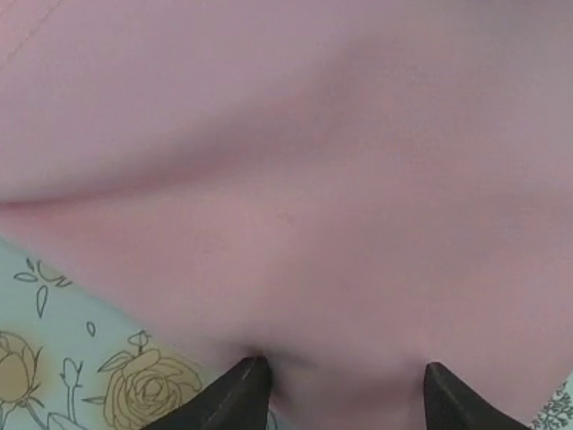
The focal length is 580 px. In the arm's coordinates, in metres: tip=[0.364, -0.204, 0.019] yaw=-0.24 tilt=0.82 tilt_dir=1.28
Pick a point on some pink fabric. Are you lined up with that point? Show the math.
Pink fabric: pixel (353, 163)
Spot straight below the gripper: (341, 372)
Error right in the image ≈ 0.002 m
Error up in the image ≈ 0.053 m
Image right, in the arm's axes = (cos(yaw), sin(yaw)) = (cos(-0.24), sin(-0.24)) = (0.971, -0.238)
Image up, in the arm's axes = (-sin(yaw), cos(yaw)) = (0.238, 0.971)
Move = error right × image right + error up × image up = 0.002 × (0.971, -0.238) + 0.053 × (0.238, 0.971) = (0.015, 0.051) m
Target = tip + move = (0.364, -0.204) + (0.015, 0.051) = (0.379, -0.153) m
Length of the move = √(0.015² + 0.051²) = 0.053 m
Lined up (within 0.02 m)? 0.053 ≥ 0.02, so no
